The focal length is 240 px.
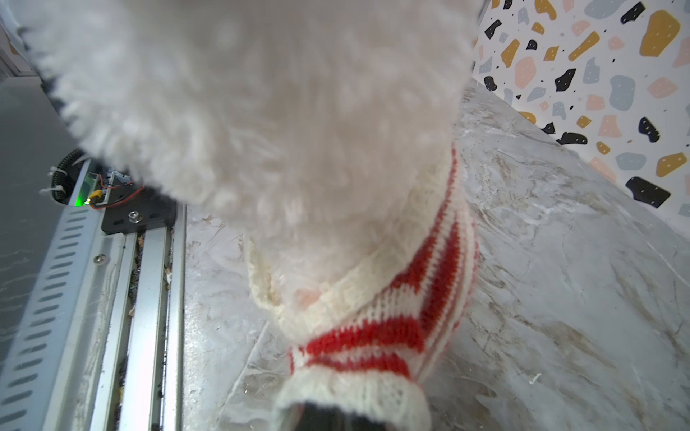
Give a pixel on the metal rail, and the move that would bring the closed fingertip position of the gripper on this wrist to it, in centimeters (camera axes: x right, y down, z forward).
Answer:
[150, 299], offset (-18.7, 3.0, 14.7)

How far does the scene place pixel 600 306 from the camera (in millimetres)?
291

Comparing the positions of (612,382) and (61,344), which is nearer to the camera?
(61,344)

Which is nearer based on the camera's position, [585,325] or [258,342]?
[258,342]

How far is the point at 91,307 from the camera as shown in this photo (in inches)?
8.98

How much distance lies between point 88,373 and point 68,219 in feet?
0.58

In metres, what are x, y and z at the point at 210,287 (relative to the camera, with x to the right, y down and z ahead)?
(-0.135, 0.073, 0.254)

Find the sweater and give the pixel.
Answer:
(372, 327)

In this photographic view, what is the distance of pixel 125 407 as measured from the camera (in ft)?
0.63

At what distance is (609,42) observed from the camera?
1.467ft

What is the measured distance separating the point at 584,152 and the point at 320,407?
703mm

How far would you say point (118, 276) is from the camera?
0.25 m

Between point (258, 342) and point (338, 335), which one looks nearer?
point (338, 335)

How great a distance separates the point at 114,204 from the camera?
291 mm

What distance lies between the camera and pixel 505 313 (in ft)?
0.89

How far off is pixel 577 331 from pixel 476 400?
0.15 meters

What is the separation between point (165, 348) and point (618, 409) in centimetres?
42.2

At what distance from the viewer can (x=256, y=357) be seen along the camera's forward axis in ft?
0.72

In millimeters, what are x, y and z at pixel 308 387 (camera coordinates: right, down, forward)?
(-8, 45, 67)
